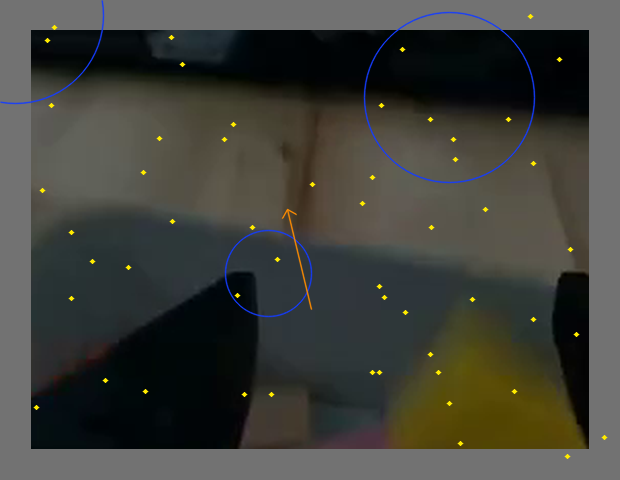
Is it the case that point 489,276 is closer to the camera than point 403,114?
Yes.
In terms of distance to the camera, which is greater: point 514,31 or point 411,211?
point 514,31
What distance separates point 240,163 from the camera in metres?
0.375
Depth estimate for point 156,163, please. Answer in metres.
0.372
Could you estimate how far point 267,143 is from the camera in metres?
0.389
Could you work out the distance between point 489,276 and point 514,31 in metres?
0.280
